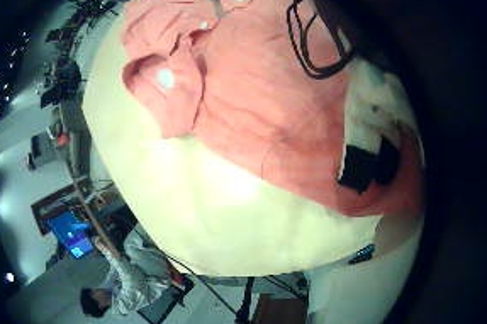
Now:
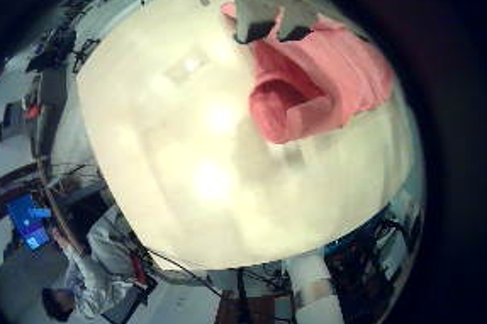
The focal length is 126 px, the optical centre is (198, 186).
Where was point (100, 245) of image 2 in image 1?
[135, 251]
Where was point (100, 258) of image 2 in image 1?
[137, 262]
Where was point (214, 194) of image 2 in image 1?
[200, 197]
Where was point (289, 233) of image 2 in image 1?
[303, 240]
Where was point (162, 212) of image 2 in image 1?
[164, 218]
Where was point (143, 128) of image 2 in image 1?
[131, 143]
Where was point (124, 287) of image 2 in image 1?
[160, 287]
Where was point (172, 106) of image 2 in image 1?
[144, 117]
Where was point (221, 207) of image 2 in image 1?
[211, 211]
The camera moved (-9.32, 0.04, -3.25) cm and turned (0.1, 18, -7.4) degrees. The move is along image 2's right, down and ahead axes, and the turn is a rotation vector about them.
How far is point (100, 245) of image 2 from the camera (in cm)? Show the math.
Match in image 1: (135, 251)
Lens distortion: too large to triangulate
Depth by eye ≈ 74.3 cm
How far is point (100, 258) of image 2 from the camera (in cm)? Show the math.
Match in image 1: (137, 262)
Lens distortion: too large to triangulate
Depth by eye ≈ 72.7 cm
